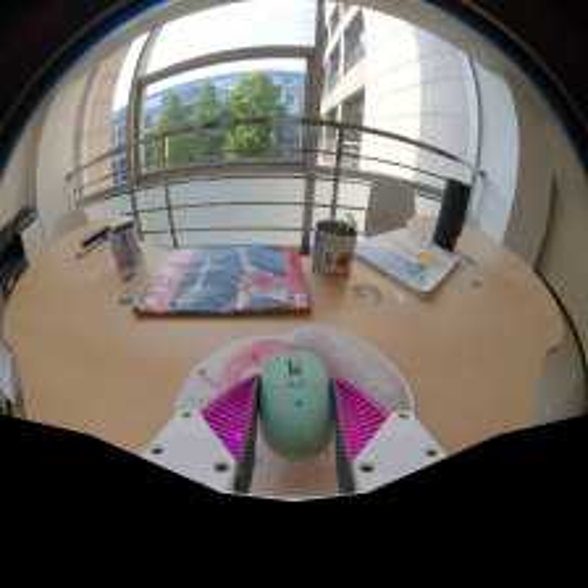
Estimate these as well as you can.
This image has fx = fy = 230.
(1) To end up at the cup, does the mouse have to move farther from the camera or closer to it?
Solution: farther
(2) if the fingers only open to 3 cm, is the cup narrow enough for them?
Solution: No
(3) I need the image direction: is the cup up or down from the mouse in this shot?
Solution: up
